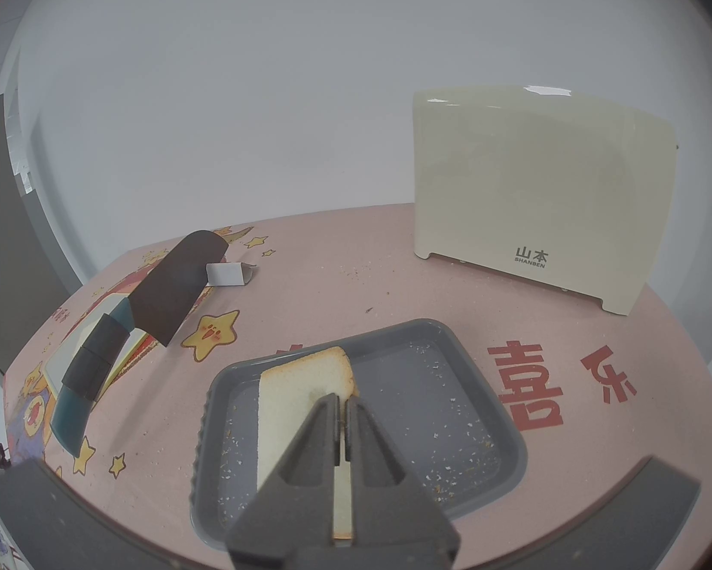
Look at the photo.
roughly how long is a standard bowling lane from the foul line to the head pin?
about 60 feet (18 m)
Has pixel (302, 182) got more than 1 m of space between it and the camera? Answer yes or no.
no
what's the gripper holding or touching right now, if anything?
looks like the slice of bread
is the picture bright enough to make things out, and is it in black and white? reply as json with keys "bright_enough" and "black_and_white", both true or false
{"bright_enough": true, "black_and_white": false}
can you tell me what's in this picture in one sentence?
a gripper is over a slice of bread on a grey tray, on a pink table with red chinese characters and cartoon stars, with a cream toaster behind it.
